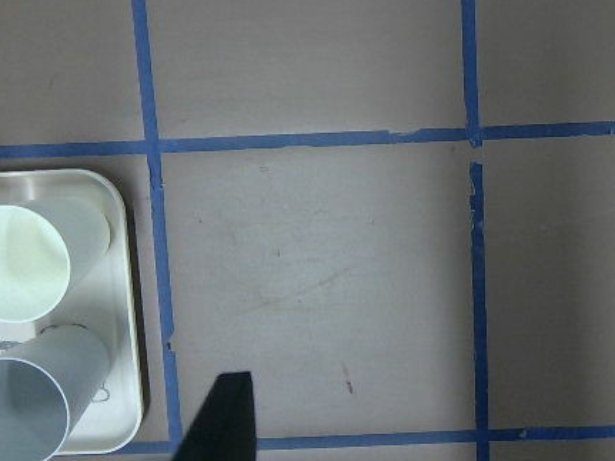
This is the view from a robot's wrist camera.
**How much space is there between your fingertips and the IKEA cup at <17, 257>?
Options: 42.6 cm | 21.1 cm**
42.6 cm

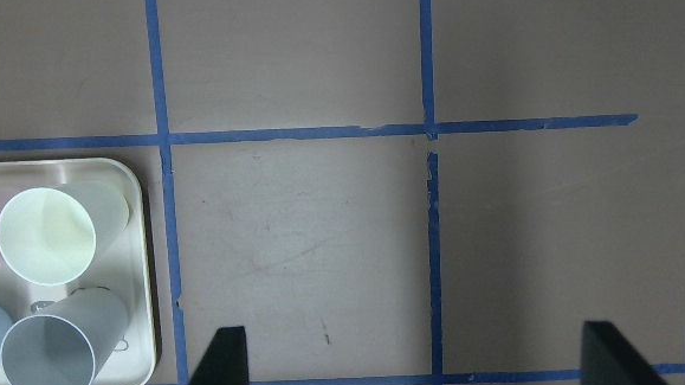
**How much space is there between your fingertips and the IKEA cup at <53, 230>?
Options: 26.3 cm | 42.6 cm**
42.6 cm

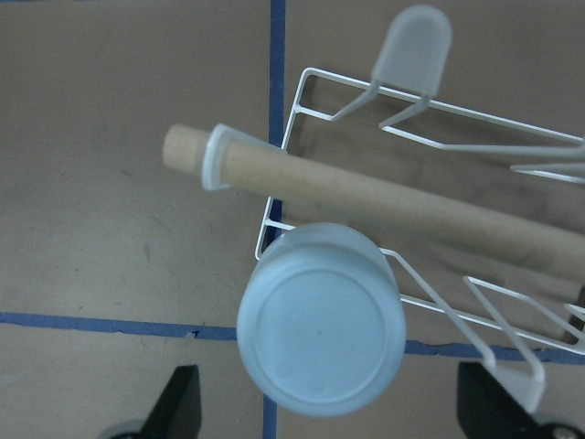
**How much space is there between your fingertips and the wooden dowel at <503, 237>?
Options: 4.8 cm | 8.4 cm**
8.4 cm

